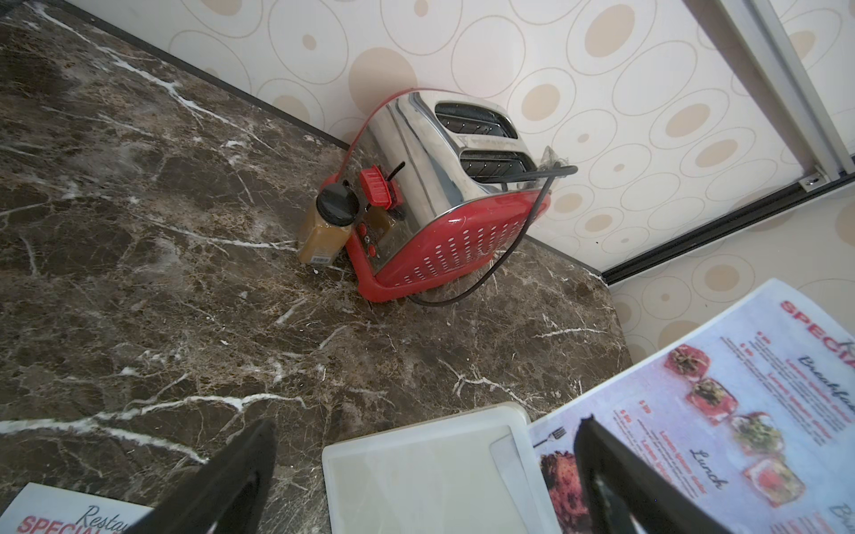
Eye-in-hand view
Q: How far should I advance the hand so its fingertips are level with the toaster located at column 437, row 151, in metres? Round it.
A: roughly 0.26 metres
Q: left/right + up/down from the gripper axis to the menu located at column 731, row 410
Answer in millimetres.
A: right: 148 millimetres; down: 34 millimetres
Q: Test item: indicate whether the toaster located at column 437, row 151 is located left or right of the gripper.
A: right
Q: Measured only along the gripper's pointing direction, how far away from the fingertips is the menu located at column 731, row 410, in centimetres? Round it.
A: roughly 4 centimetres
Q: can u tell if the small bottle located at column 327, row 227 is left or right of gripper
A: left
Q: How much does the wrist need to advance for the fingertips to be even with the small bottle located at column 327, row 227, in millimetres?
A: roughly 234 millimetres
